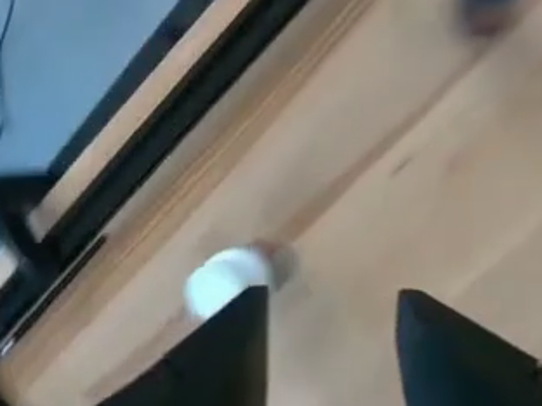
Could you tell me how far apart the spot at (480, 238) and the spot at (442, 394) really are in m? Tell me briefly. Around 0.254 meters.
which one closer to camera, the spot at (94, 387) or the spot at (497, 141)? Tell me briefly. The spot at (497, 141), I think.
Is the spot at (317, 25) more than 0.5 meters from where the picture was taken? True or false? False.
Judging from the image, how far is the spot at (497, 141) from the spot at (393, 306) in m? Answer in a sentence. I'd say 0.111 meters.
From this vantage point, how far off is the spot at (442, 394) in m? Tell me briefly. Maybe 0.080 meters.
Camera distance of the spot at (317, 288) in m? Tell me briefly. 0.342 meters.
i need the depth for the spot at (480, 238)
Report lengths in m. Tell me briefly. 0.316 meters, roughly.
